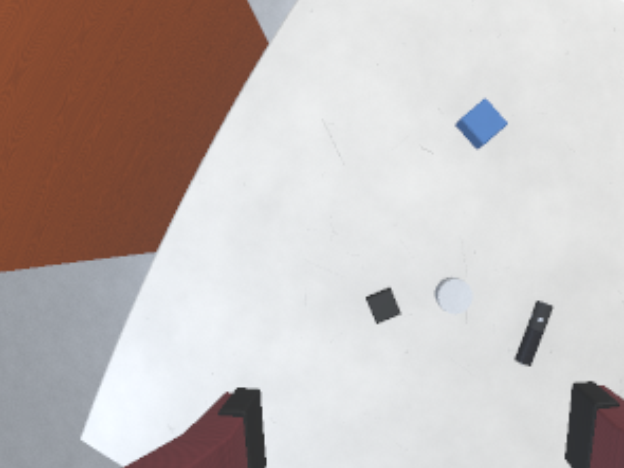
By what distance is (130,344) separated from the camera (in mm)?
419

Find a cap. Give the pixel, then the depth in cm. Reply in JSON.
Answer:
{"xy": [453, 295], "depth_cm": 37.6}

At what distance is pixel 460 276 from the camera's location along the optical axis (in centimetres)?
39.4

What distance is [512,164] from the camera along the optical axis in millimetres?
389

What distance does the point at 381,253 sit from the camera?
0.399 meters

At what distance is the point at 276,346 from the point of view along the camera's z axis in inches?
16.04

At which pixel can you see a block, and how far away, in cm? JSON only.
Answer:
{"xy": [383, 306], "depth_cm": 38.0}

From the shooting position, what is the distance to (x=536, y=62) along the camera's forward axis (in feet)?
1.269

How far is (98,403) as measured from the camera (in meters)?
0.423

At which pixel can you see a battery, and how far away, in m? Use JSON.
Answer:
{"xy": [534, 333], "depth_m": 0.375}

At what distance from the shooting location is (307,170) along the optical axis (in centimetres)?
40.4
